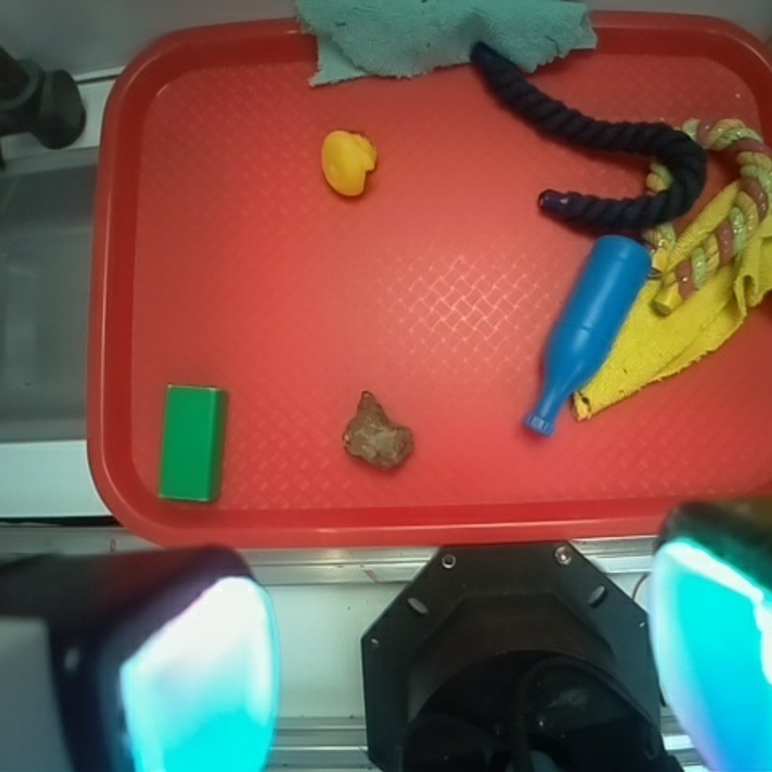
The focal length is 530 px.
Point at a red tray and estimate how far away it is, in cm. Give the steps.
Position in the image: (266, 288)
Endpoints: (457, 68), (465, 541)
Size in pixels = sqrt((465 - 457)^2 + (541 - 68)^2) = 473 px
Actual size ≈ 27.3 cm
Depth = focal length * actual size / size in pixels = 530 * 27.3 / 473 = 30.6 cm
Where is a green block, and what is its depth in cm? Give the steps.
Position in the image: (192, 441)
Endpoints: (188, 500), (197, 386)
Size in pixels = sqrt((197 - 188)^2 + (500 - 386)^2) = 114 px
Actual size ≈ 6.1 cm
Depth = focal length * actual size / size in pixels = 530 * 6.1 / 114 = 28.4 cm
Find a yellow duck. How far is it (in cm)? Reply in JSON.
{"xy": [346, 163], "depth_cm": 28.1}
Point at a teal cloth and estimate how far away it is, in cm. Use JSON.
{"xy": [443, 34], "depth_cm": 28.4}
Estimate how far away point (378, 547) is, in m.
0.288
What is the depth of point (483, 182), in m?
0.304
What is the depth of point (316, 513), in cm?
28.5
